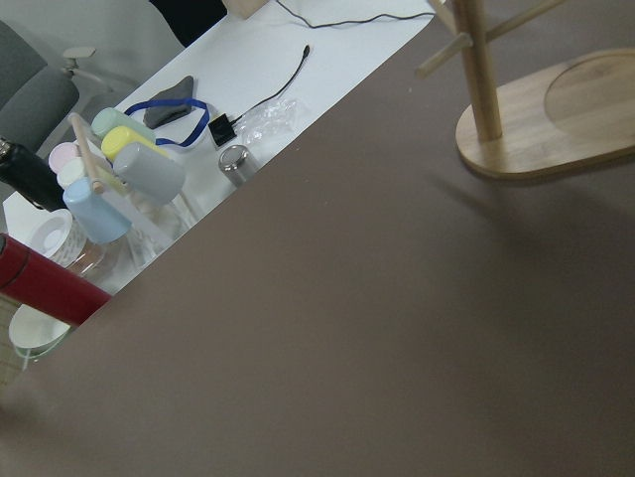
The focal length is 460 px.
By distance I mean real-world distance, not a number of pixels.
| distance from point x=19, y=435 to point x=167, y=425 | 21.6cm |
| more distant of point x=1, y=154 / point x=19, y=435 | point x=1, y=154 |
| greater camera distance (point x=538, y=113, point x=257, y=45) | point x=257, y=45 |
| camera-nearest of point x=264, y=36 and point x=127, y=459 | point x=127, y=459 |
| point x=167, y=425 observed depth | 45.8cm |
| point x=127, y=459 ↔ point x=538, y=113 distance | 54.1cm |
